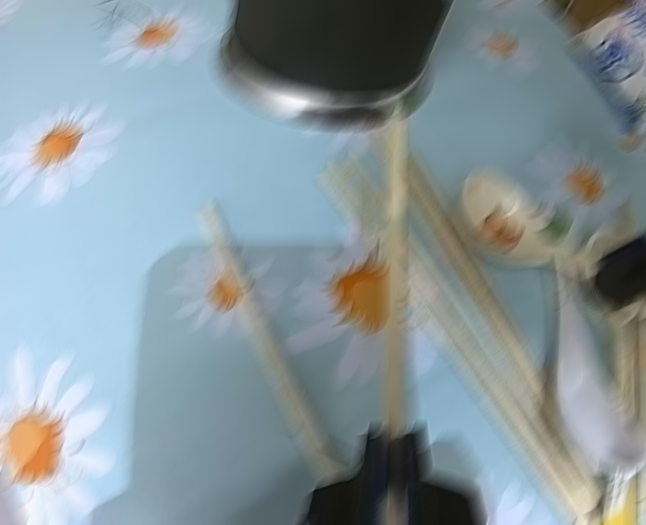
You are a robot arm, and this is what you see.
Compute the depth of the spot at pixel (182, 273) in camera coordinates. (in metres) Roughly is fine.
0.18
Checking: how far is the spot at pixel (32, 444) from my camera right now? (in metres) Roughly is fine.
0.13
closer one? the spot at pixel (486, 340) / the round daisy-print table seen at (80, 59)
spot at pixel (486, 340)
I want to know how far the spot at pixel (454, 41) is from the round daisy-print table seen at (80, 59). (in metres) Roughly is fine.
0.24
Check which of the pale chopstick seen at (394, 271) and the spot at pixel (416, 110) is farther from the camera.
spot at pixel (416, 110)
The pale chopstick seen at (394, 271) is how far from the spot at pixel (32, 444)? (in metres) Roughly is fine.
0.13
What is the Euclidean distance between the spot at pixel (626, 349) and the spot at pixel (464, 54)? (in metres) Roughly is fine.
0.21
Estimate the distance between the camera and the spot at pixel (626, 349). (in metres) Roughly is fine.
0.19
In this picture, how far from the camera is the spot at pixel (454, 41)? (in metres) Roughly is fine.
0.30
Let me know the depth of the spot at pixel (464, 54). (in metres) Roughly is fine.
0.29
